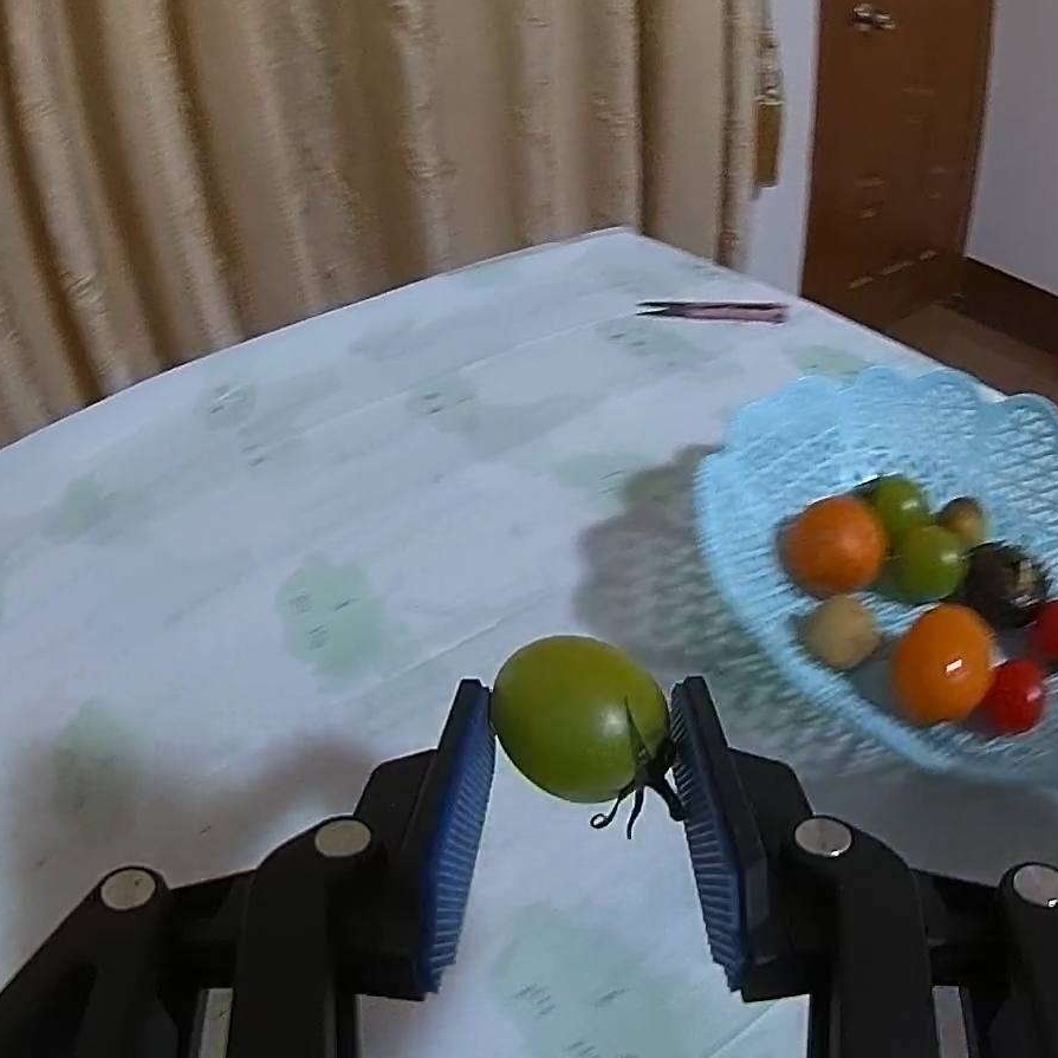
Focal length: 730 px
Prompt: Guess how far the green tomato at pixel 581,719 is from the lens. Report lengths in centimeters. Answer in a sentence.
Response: In this image, the depth of the green tomato at pixel 581,719 is roughly 10.9 centimeters.

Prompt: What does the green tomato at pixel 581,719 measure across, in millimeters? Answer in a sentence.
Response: The estimated width of the green tomato at pixel 581,719 is 29 millimeters.

